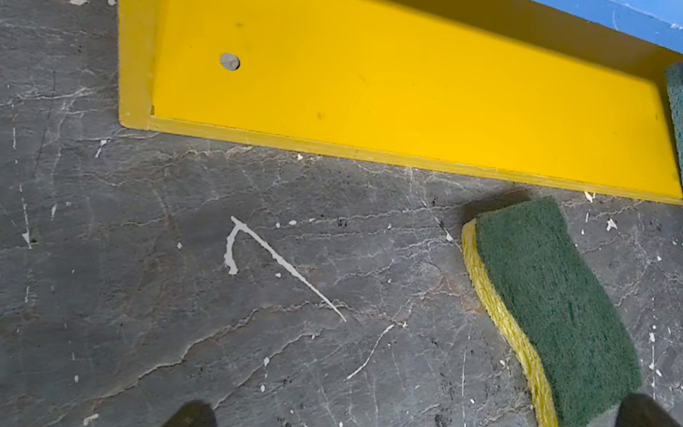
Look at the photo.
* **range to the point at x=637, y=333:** 30.2 cm.
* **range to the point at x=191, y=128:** 24.6 cm.
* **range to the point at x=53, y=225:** 22.0 cm.
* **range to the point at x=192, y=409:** 9.9 cm.
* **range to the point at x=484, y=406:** 25.2 cm.
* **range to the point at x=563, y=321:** 25.8 cm.
